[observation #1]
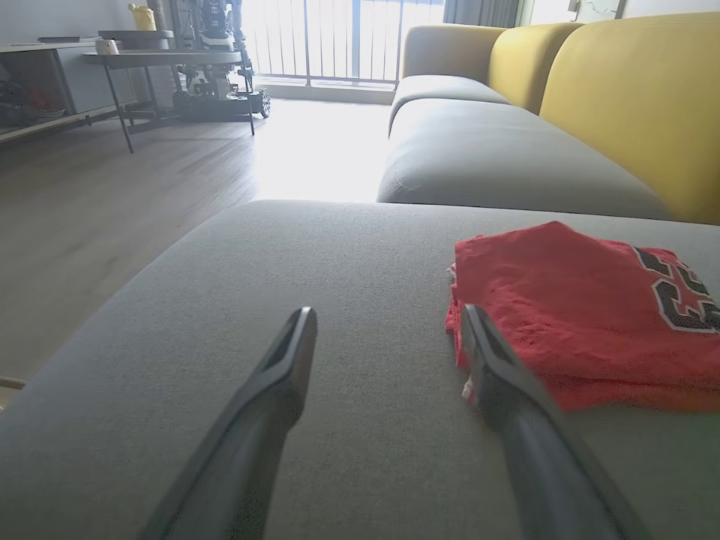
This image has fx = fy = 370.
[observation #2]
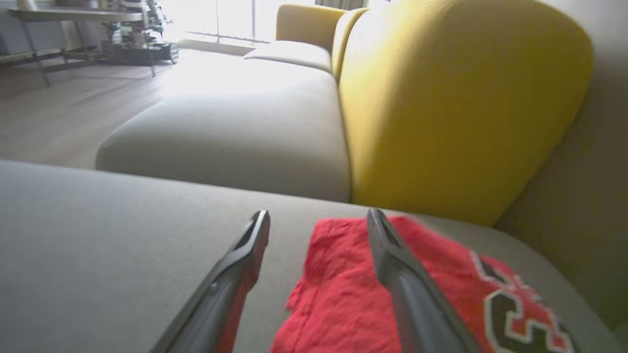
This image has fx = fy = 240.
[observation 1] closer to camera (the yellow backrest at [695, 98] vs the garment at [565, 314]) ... the garment
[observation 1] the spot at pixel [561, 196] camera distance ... 67 centimeters
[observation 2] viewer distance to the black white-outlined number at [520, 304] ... 17 centimeters
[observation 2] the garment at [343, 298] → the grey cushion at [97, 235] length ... 27 centimeters
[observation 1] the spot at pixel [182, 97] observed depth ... 275 centimeters
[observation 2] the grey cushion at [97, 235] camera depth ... 26 centimeters
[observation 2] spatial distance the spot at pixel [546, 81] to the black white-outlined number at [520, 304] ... 35 centimeters
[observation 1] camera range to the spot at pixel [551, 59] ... 152 centimeters
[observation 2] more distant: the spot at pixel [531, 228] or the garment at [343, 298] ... the spot at pixel [531, 228]
